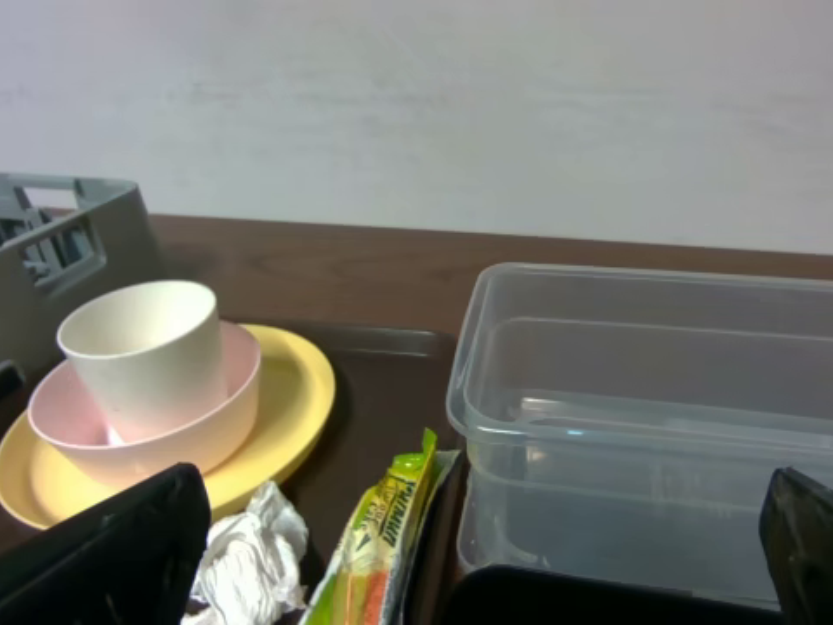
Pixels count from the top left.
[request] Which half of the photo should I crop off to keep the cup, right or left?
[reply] right
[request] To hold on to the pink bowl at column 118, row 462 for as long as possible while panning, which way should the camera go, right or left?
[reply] left
